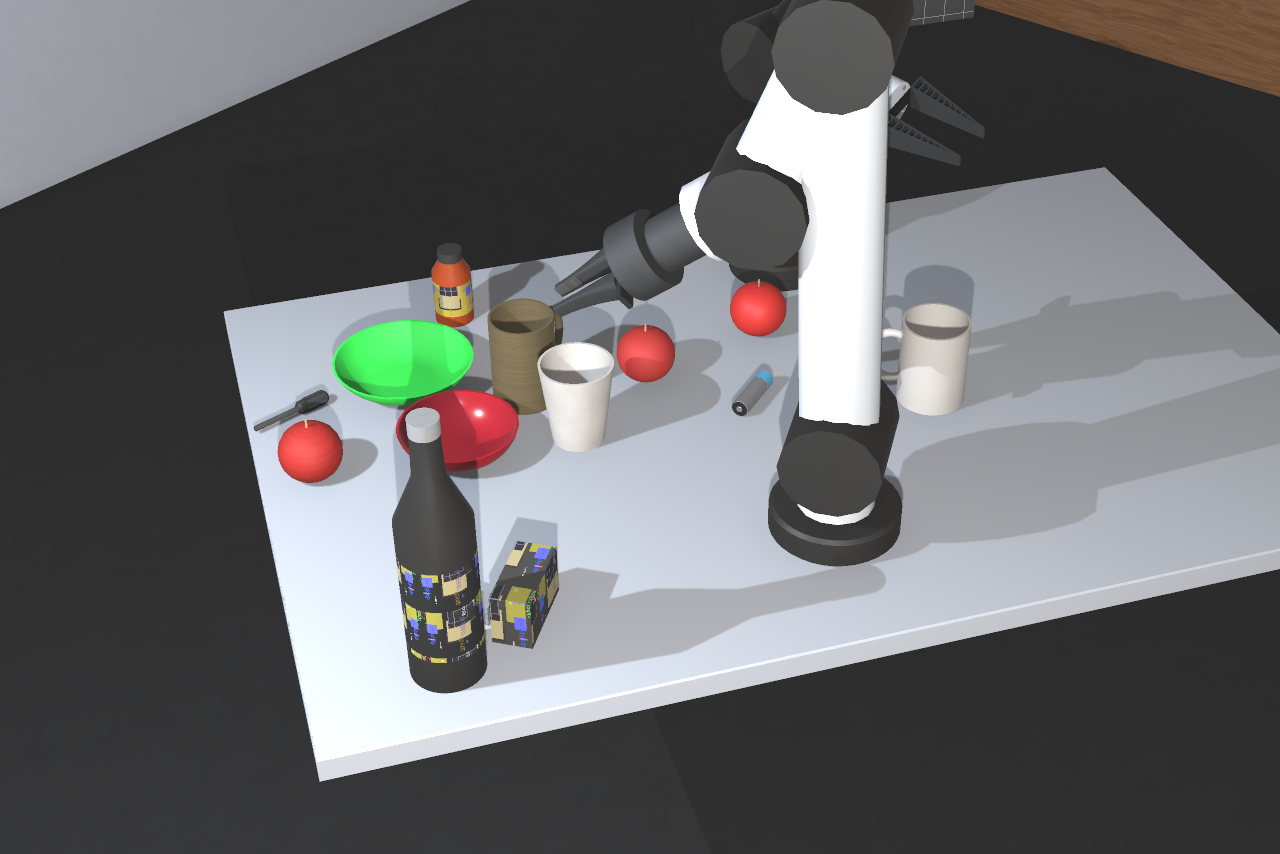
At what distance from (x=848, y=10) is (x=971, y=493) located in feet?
2.11

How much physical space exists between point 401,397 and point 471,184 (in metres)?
2.14

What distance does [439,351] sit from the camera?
222.0 cm

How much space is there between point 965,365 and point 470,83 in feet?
9.15

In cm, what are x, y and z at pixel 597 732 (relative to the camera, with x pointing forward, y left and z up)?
(282.7, 6.5, -47.0)

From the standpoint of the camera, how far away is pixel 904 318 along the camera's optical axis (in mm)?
2097

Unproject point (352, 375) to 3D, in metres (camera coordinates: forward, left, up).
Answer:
(2.180, 0.341, 0.061)

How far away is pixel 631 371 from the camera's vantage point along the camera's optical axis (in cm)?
215.5

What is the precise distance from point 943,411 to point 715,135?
94.14 inches

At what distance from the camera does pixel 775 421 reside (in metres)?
2.12

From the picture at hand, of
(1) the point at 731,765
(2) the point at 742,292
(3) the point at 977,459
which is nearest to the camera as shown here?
(3) the point at 977,459

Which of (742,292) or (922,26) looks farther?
(922,26)

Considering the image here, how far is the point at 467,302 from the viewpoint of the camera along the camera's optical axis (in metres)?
2.27

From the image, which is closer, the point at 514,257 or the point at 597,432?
the point at 597,432

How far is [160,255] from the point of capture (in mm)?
3994

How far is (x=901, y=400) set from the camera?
7.010 feet

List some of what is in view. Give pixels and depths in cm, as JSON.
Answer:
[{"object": "bowl", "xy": [468, 427], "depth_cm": 210.5}, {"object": "mug", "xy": [931, 358], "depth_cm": 207.6}]

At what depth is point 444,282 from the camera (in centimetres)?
224.8
